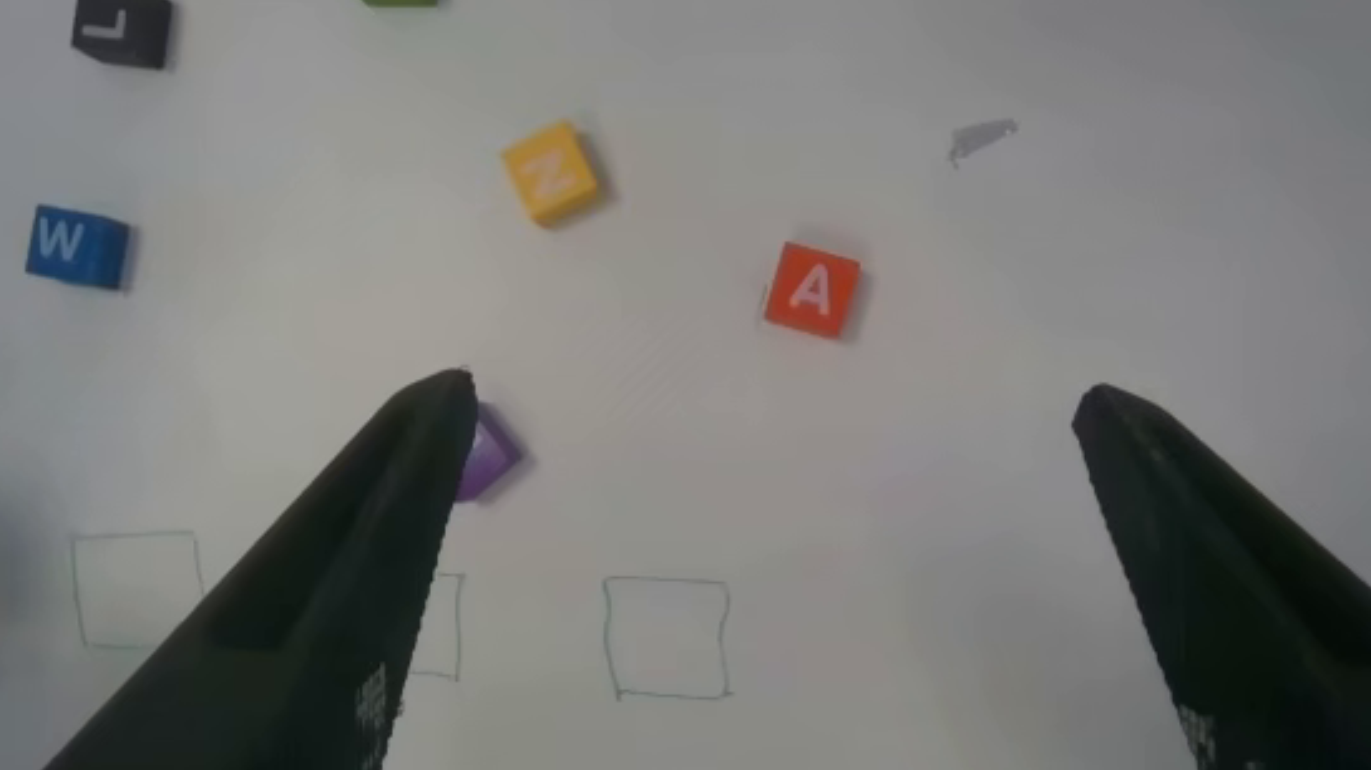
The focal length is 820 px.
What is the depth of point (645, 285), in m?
0.331
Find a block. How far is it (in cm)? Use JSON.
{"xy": [109, 31], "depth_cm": 33.0}
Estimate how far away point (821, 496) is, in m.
0.326
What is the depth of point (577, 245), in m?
0.333
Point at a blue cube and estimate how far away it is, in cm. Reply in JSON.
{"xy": [76, 240], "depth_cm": 33.3}
